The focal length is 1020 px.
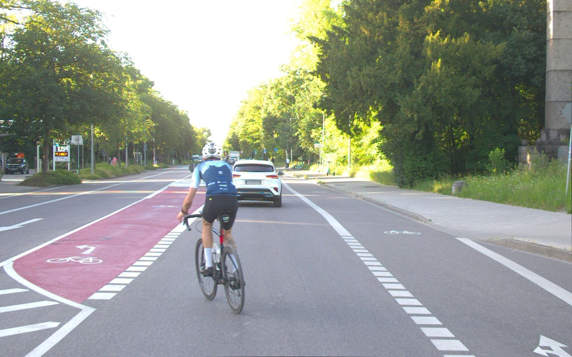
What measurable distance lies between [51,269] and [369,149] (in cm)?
6488

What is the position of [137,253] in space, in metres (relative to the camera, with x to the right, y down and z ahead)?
(-2.30, 1.23, 15.94)

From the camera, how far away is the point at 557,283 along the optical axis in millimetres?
13513

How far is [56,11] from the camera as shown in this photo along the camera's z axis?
59.3 m

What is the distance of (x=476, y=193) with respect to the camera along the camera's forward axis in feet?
124

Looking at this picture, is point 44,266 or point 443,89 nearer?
point 44,266

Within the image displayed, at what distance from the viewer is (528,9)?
48.2 metres

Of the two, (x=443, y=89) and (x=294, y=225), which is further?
(x=443, y=89)

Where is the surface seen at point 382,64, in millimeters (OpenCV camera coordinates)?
(4403, -4942, 45839)

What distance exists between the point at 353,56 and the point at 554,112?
399 inches

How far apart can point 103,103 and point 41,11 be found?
6704 millimetres

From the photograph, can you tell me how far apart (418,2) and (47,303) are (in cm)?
3989

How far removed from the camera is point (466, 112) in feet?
158

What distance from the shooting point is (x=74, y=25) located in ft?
200

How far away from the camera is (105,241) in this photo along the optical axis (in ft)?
59.6

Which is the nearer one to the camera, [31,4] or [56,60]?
[56,60]

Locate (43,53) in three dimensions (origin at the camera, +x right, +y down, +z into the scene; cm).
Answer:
(-1393, -699, 5907)

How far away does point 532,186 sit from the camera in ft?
107

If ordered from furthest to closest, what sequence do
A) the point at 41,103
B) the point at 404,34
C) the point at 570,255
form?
the point at 41,103, the point at 404,34, the point at 570,255

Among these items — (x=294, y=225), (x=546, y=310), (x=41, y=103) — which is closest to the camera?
(x=546, y=310)

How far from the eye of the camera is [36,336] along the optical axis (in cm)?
878

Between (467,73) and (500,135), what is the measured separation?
3668mm

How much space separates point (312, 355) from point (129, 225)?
47.0 ft
